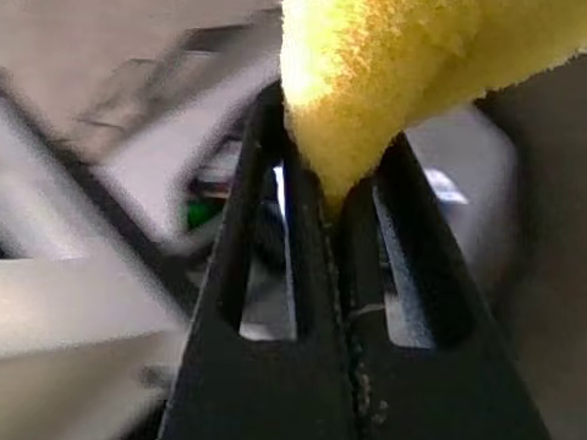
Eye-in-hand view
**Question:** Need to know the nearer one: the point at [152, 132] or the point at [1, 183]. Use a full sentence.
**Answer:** In the depth comparison of the point at [152, 132] and the point at [1, 183], the closer one is the point at [1, 183].

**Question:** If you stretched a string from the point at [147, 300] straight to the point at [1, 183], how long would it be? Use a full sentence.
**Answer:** The point at [1, 183] lies at a distance from the point at [147, 300] of about 3.5 inches.

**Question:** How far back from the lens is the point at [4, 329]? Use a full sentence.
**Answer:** The point at [4, 329] sits 10.3 inches from the camera.

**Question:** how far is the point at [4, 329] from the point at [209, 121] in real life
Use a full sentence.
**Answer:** The straight-line distance between the point at [209, 121] and the point at [4, 329] is 32.6 inches.

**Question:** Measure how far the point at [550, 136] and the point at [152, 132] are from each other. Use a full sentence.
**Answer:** A straight line from the point at [550, 136] to the point at [152, 132] would be 22.0 inches long.

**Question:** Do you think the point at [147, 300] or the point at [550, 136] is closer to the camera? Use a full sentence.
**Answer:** The point at [147, 300] and the point at [550, 136] differ in depth, and the closer of them is the point at [147, 300].

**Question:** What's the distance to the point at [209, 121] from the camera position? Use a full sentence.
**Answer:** The camera is separated from the point at [209, 121] by 42.1 inches.

